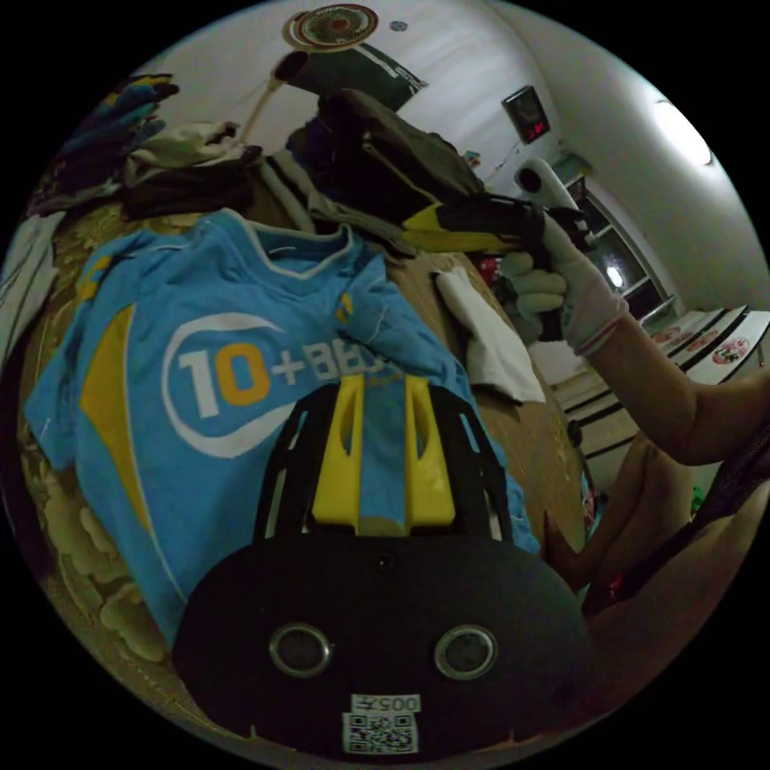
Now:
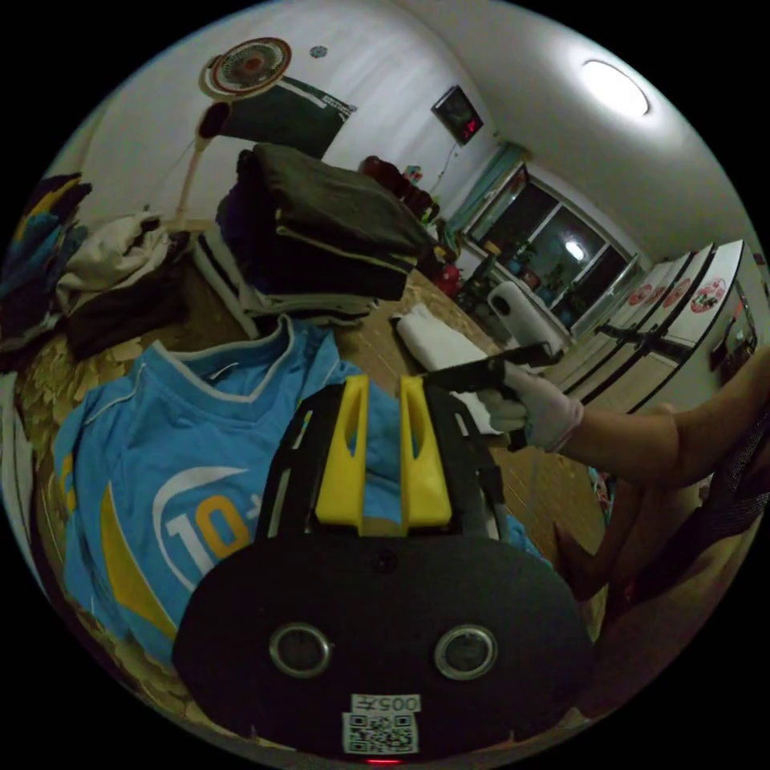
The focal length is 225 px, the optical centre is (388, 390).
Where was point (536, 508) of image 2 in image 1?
[533, 486]
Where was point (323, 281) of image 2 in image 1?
[387, 207]
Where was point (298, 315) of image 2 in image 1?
[357, 231]
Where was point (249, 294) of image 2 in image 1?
[319, 198]
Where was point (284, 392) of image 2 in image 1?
[331, 286]
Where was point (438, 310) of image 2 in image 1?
[474, 284]
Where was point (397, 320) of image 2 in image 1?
[437, 274]
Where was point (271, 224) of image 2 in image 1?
[358, 141]
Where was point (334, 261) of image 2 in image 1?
[402, 191]
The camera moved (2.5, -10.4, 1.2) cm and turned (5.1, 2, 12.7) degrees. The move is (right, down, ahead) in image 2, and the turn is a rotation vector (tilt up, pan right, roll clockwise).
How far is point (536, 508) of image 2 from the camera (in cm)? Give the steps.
Match in image 1: (533, 486)
Lens distortion: too large to triangulate
Depth ≈ 46.9 cm
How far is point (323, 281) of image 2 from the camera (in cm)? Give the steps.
Match in image 1: (387, 207)
Lens distortion: too large to triangulate
Depth ≈ 32.6 cm
